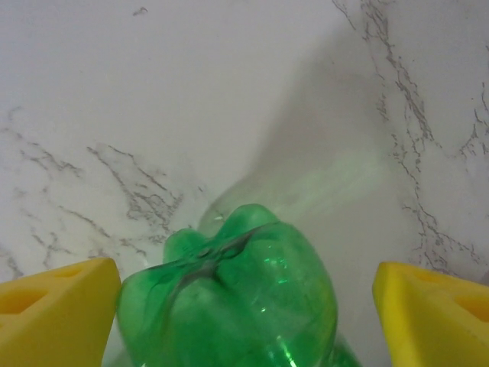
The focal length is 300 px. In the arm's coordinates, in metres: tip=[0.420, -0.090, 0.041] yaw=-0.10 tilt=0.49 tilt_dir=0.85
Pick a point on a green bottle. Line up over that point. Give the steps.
Green bottle: pixel (230, 298)
Spot straight below the gripper: (246, 275)
Error right in the picture ~ -0.009 m
Error up in the picture ~ 0.003 m
Picture right, in the arm's axes = (cos(yaw), sin(yaw)) = (cos(-0.10), sin(-0.10)) = (0.995, -0.100)
Picture up, in the arm's axes = (-sin(yaw), cos(yaw)) = (0.100, 0.995)
Move = error right * picture right + error up * picture up = -0.009 * (0.995, -0.100) + 0.003 * (0.100, 0.995) = (-0.009, 0.004) m
Target = tip + move = (0.420, -0.090) + (-0.009, 0.004) = (0.411, -0.086) m
Length of the move = sqrt((-0.009)**2 + 0.004**2) = 0.010 m
Lined up already (within 0.02 m)? 0.010 < 0.02, so yes
